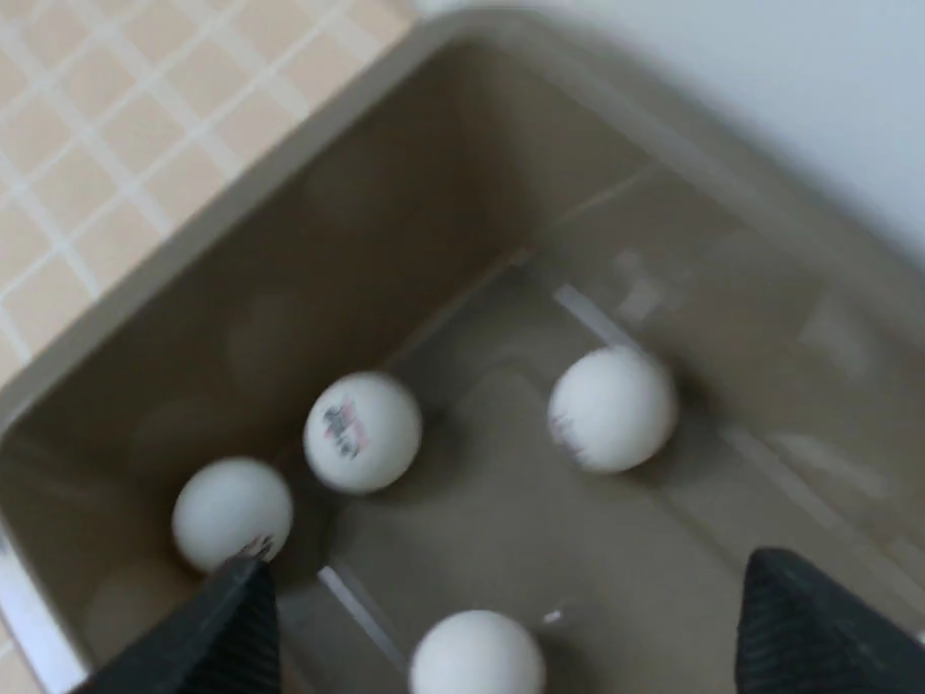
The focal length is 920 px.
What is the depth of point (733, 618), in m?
0.302
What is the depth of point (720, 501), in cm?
31.8
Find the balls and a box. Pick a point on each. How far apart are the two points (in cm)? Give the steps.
Balls: at (362, 430), depth ≈ 32.3 cm
Box: at (211, 334), depth ≈ 31.2 cm
Gap across the image ≈ 6.0 cm
Depth gap = 32.3 - 31.2 = 1.1 cm
Total distance = sqrt(gap across the image^2 + depth gap^2) = sqrt(6.0^2 + 1.1^2) = 6.1 cm
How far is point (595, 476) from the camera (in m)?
0.335
